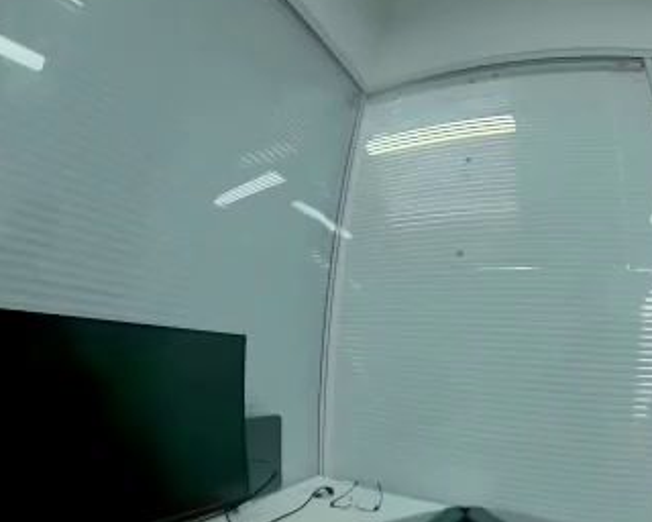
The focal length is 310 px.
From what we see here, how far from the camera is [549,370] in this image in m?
0.64

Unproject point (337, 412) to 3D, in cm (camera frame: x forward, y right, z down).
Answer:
(103.3, 1.3, 52.9)

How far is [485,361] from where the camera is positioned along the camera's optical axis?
764 mm

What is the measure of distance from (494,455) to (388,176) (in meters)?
1.06

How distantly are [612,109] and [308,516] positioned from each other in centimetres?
160.9

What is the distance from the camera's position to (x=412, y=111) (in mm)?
1268

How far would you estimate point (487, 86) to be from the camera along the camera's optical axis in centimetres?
109.6

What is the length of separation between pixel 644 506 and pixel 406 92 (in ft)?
5.78

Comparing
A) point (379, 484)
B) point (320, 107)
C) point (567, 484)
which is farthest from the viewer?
point (320, 107)

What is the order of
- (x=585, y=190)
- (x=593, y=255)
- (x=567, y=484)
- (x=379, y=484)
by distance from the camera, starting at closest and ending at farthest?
(x=567, y=484) → (x=593, y=255) → (x=585, y=190) → (x=379, y=484)

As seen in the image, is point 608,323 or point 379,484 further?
point 379,484

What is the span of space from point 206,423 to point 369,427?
569mm

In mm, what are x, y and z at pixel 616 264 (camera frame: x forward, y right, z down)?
(618, 776, -52)

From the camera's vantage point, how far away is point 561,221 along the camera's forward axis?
2.490 feet

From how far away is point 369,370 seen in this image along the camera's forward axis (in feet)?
3.28

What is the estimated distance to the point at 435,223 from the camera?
1.02 meters

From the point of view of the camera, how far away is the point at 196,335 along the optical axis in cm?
62.7

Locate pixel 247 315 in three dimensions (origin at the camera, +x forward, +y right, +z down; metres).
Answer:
(0.925, -0.226, 0.145)

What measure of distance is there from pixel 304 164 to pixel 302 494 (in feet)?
3.58

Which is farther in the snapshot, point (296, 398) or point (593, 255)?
point (296, 398)

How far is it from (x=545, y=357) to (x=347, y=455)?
757mm

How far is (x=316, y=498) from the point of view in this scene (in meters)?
0.77

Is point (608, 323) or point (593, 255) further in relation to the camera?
point (593, 255)
